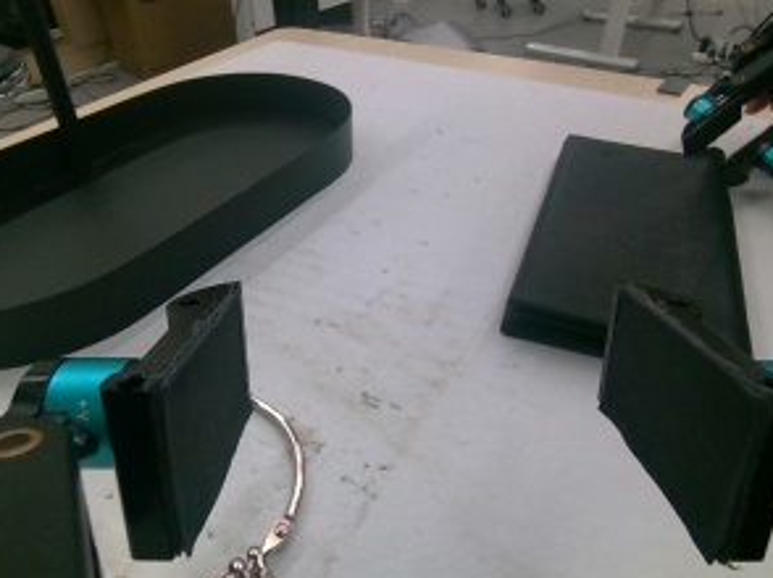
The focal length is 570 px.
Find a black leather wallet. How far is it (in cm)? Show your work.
Location: (632, 224)
Endpoints: (527, 245), (734, 245)
Size in pixels = 734 - 527 = 207 px
Physical size ≈ 10.4 cm
Distance = focal length · physical size / size in pixels = 570 · 10.4 / 207 = 28.6 cm
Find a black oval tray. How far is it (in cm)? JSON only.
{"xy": [22, 256], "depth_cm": 30.0}
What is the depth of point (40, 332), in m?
0.231
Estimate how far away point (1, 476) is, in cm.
6.0
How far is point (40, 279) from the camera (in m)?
0.283
